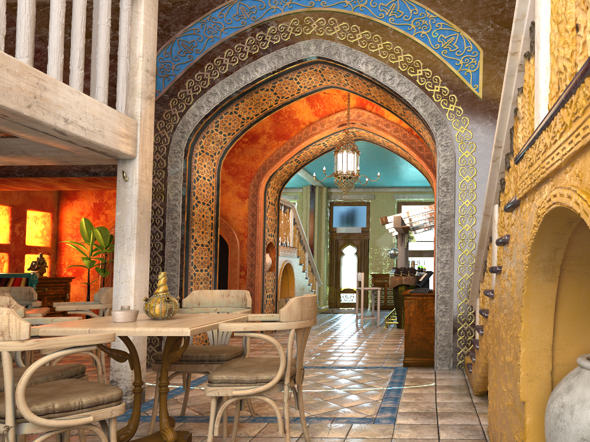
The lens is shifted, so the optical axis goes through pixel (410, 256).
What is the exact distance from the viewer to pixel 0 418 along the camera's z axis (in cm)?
245

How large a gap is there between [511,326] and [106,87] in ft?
13.8

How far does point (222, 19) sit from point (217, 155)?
2.01m

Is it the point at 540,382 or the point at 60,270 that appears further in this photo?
the point at 60,270

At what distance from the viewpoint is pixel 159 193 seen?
7012 millimetres

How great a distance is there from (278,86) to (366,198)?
34.5 feet

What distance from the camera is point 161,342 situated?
22.8 ft

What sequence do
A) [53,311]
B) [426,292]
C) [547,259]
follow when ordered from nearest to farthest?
[547,259] < [426,292] < [53,311]

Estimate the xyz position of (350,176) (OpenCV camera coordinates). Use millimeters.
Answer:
(-1208, -1493, 9248)

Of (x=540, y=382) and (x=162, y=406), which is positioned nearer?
(x=540, y=382)

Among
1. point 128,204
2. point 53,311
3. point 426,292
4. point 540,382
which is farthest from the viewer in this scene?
point 53,311

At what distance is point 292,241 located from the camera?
12707 mm

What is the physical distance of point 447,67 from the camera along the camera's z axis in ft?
22.8

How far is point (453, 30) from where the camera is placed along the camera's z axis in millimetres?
6924

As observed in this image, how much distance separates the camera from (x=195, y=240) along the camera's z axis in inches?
287

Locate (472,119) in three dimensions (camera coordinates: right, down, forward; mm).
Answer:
(794, -1916, 6898)

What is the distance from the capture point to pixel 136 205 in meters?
4.86

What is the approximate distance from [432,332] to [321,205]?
1176cm

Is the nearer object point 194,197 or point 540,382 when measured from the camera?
point 540,382

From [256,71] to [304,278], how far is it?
7525 mm

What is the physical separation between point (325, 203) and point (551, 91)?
15.9 m

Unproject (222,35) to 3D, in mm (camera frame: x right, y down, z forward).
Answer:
(-2808, -3182, 7066)

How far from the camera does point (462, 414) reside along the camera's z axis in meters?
4.61
